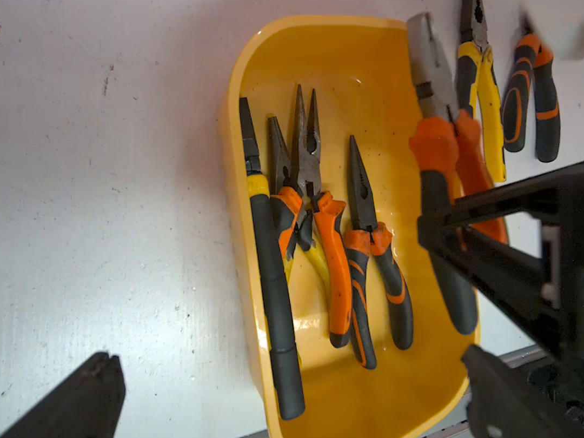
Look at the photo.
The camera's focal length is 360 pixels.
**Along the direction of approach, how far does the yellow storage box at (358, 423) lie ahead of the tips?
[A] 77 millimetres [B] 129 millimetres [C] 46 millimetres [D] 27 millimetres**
A

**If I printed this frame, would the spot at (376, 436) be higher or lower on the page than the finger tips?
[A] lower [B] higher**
A

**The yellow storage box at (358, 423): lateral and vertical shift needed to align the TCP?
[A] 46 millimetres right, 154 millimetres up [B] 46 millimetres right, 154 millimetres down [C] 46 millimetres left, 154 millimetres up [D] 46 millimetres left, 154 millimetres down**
B

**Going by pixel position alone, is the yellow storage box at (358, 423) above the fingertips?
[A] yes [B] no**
B

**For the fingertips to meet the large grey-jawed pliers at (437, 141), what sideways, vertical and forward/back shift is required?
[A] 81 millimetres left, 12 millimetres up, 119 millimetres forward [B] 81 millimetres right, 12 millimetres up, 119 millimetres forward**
B

